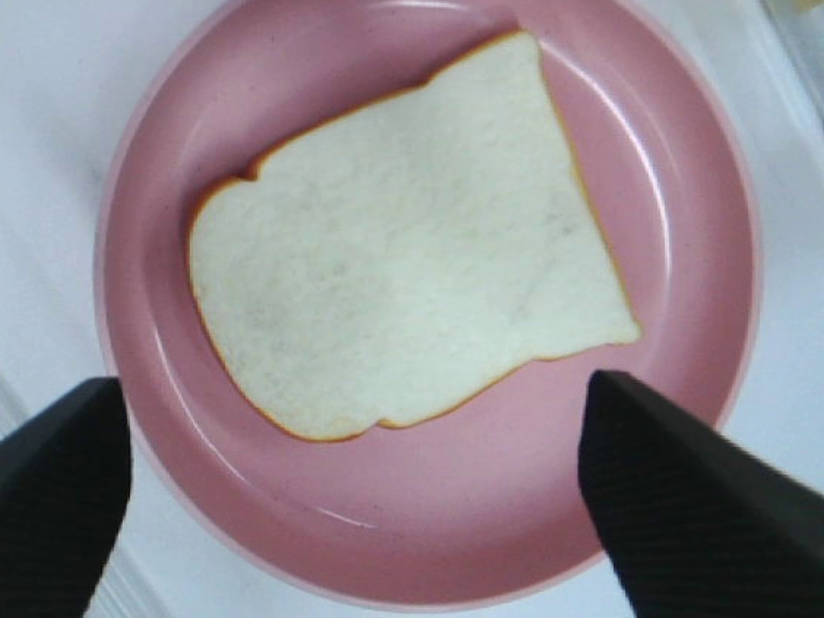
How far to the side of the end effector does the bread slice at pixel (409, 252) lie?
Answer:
1.9 cm right
